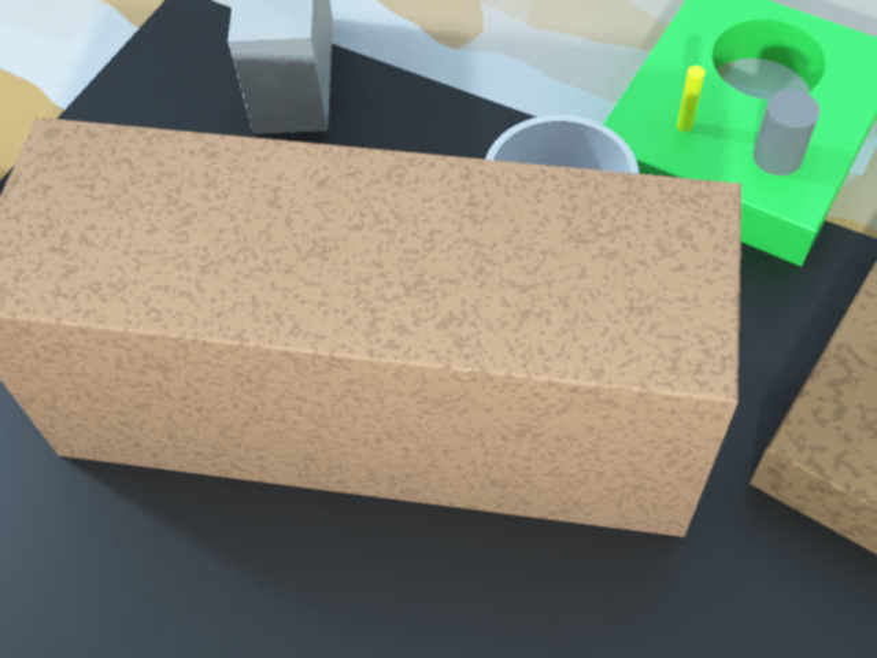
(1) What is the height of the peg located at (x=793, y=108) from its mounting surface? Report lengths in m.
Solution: 0.026
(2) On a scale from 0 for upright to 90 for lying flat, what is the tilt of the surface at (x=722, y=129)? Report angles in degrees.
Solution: 90
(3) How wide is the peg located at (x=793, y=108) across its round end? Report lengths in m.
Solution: 0.018
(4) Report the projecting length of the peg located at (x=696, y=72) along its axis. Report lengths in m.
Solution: 0.028
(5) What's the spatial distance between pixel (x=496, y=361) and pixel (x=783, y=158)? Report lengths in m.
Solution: 0.171
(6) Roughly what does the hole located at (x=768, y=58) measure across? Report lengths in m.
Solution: 0.044
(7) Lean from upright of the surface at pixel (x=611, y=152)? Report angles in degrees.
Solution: 3
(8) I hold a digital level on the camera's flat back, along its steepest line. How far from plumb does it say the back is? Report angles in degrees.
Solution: 58
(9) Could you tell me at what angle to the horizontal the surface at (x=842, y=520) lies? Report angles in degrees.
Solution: 90
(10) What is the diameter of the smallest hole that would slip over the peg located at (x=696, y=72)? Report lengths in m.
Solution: 0.006
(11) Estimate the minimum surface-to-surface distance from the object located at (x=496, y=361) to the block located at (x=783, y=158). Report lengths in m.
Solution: 0.053
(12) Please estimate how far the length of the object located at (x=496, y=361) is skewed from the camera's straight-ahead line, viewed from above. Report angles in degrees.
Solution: 77
